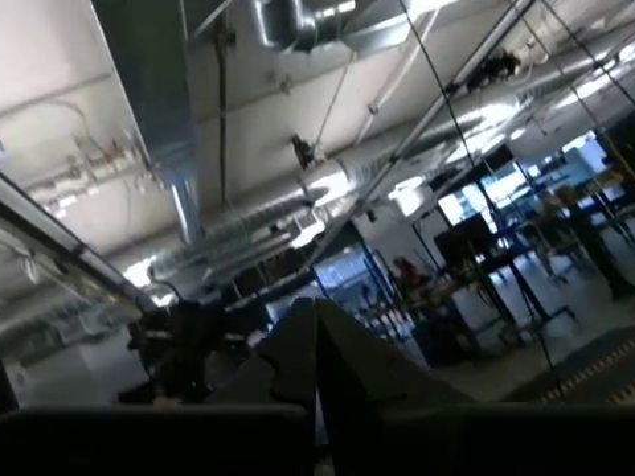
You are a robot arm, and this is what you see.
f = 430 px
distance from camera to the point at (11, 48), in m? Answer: 1.38 metres
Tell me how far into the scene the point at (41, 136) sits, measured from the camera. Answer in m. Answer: 1.74 metres
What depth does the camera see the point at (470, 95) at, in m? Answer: 3.00 metres
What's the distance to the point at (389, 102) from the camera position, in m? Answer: 2.79 metres
